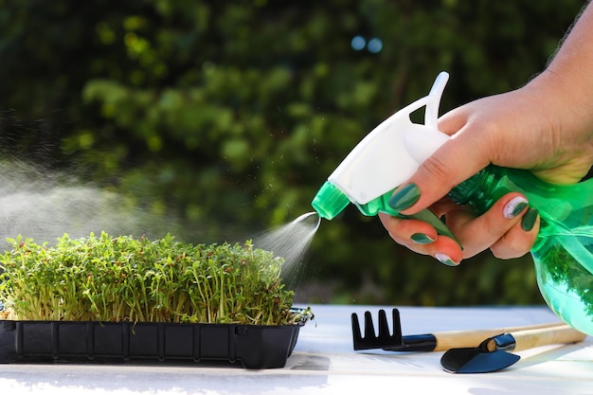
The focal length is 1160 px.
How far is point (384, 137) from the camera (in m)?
0.583
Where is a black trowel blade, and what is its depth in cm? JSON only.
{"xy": [476, 360], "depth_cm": 63.4}
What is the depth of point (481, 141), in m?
0.596
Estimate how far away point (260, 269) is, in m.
0.625
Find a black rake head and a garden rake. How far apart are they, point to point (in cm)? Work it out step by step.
Black rake head: at (382, 333), depth ≈ 67.7 cm
Garden rake: at (422, 340), depth ≈ 67.9 cm
Offset across the image ≈ 2.4 cm
Depth offset = 67.9 - 67.7 = 0.2 cm
Straight-line distance = sqrt(offset across the image^2 + depth offset^2) = sqrt(2.4^2 + 0.2^2) = 2.4 cm
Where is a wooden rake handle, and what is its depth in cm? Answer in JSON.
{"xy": [482, 335], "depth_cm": 68.6}
